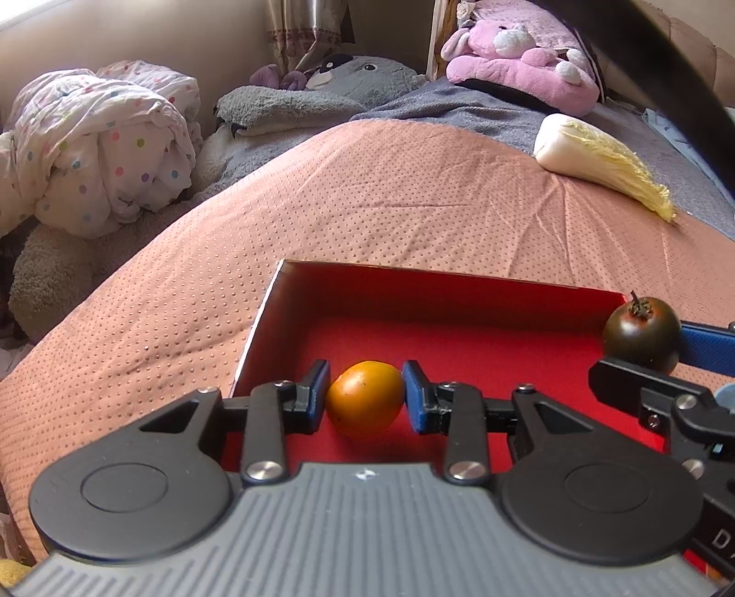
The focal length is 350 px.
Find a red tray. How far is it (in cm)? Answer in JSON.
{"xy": [494, 334], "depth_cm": 21.0}
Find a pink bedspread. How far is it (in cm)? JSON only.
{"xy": [368, 191], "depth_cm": 31.4}
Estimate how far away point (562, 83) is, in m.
0.55
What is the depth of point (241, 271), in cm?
23.1
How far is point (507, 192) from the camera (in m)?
0.34
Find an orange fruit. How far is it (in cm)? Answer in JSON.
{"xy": [366, 397], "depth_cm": 12.9}
